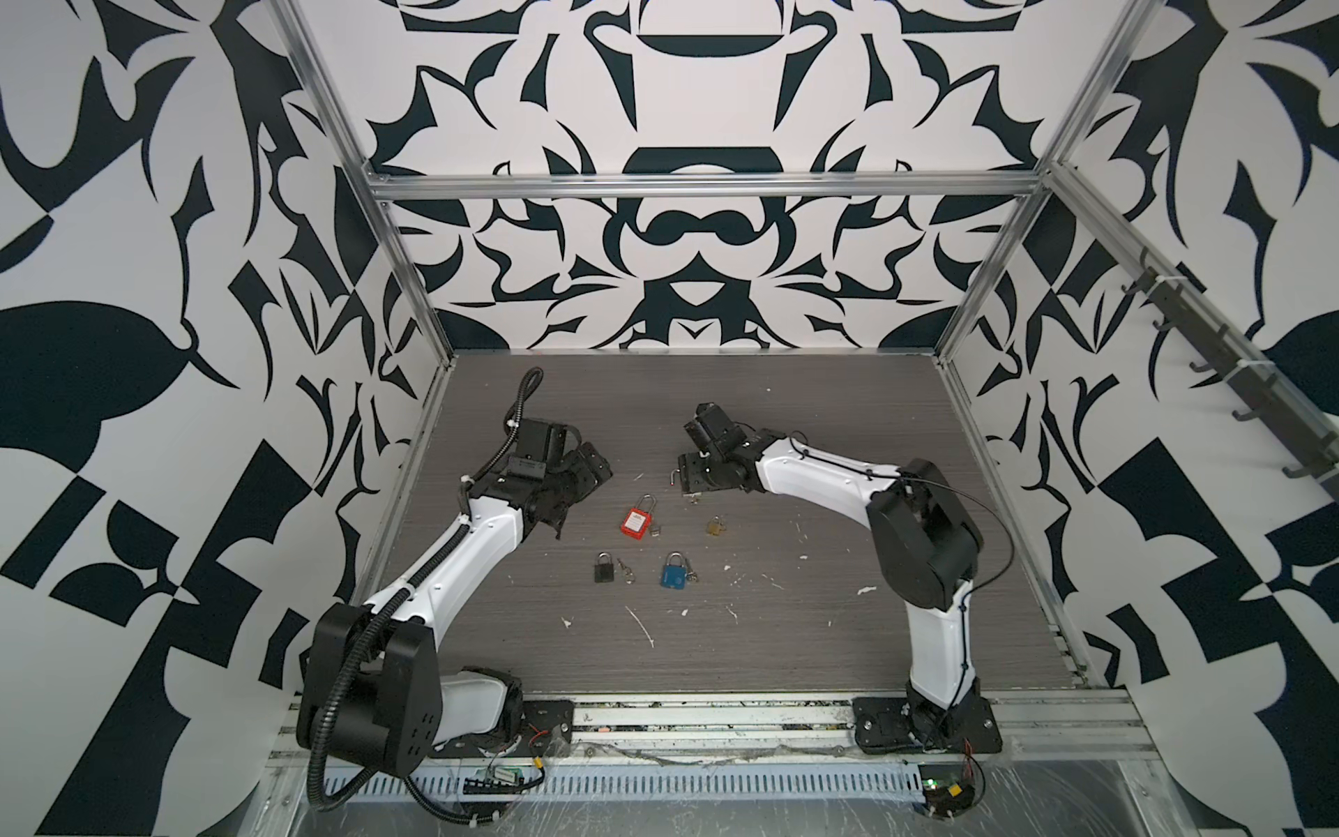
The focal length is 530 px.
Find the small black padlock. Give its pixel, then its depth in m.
(603, 570), 0.901 m
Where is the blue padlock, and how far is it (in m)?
(674, 573), 0.905 m
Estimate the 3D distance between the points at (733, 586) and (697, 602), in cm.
6.7
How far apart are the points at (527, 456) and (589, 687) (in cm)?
38.4
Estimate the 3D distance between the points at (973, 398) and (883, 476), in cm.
79.0
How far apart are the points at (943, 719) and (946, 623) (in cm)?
17.5
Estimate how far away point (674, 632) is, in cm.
84.9
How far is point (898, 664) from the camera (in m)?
0.820
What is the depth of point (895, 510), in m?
0.520
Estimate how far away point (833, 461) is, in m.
0.621
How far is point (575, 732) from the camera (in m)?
0.761
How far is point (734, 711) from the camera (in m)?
0.777
